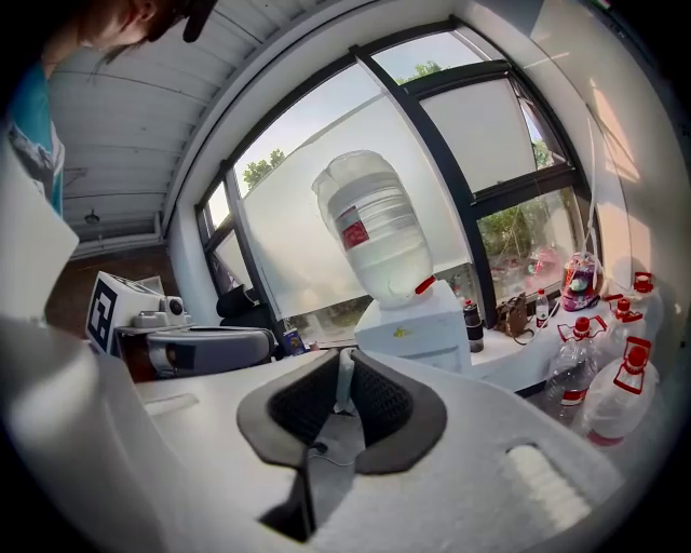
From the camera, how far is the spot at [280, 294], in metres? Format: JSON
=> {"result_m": 1.45}
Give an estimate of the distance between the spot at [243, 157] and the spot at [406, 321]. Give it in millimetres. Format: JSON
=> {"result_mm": 1991}
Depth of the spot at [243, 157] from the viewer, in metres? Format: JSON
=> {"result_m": 1.30}
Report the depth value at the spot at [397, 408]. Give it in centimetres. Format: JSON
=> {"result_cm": 6}
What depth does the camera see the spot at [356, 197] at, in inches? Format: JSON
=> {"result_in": 16}
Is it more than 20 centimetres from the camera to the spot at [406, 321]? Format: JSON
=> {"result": true}
